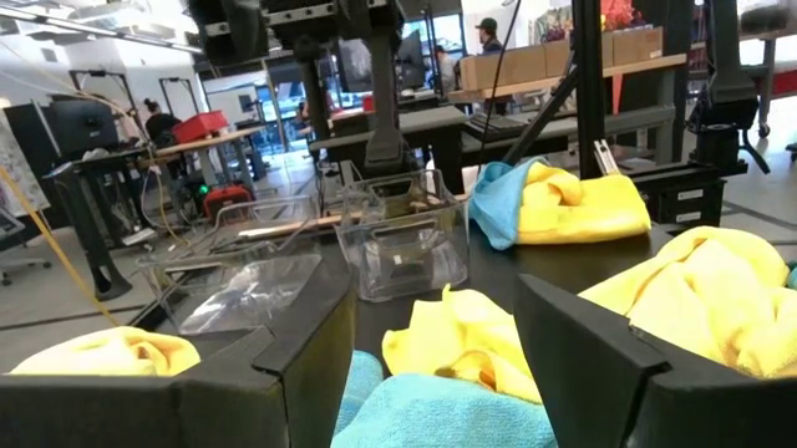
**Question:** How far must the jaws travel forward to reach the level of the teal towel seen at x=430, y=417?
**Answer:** 3.0 inches.

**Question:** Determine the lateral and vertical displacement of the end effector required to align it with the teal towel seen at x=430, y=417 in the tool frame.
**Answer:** Right 0.2 inches; down 4.7 inches.

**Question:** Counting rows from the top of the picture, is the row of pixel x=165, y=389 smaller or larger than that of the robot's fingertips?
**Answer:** Larger.

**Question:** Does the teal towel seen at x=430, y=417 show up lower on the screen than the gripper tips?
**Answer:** Yes.

